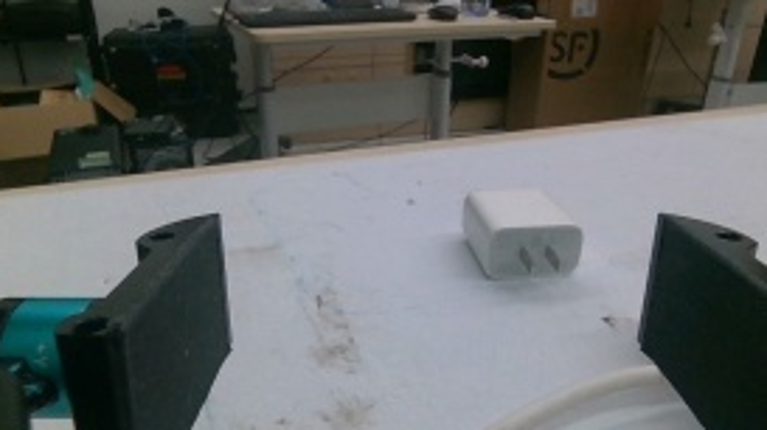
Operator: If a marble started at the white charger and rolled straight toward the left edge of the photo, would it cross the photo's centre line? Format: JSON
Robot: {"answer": "yes"}
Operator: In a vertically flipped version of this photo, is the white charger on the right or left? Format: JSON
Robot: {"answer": "right"}
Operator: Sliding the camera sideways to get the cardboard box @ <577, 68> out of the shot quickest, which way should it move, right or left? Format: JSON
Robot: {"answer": "left"}
